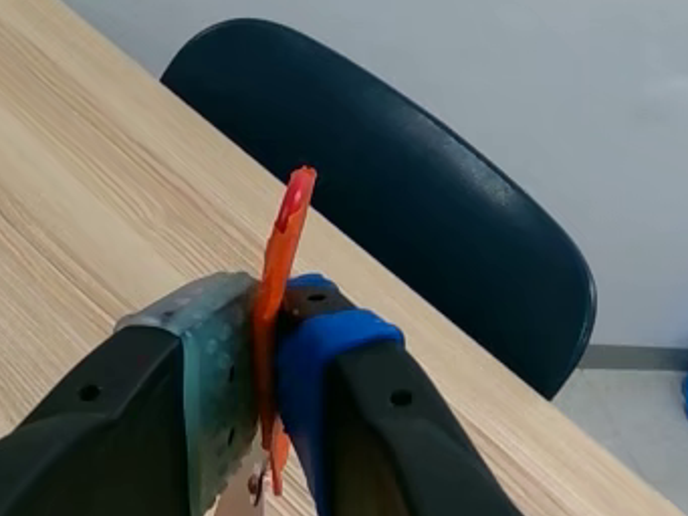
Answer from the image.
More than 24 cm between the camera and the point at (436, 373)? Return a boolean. true
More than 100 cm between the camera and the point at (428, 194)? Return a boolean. false
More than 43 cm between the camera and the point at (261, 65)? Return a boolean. true
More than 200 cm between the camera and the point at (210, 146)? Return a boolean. false
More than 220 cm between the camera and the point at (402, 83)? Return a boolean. false
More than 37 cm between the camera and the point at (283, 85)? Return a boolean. true
